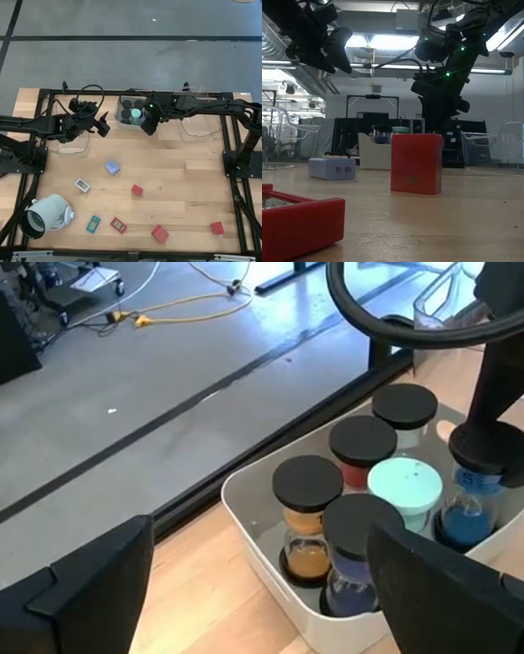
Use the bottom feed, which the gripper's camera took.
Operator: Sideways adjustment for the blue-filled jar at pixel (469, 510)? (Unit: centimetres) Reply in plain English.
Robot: The lateral move that lines the hand up with the blue-filled jar at pixel (469, 510) is 17.4 centimeters to the right.
